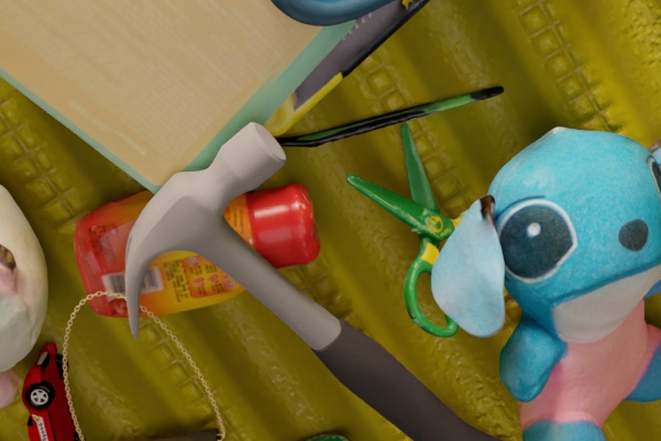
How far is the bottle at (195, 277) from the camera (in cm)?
57.9
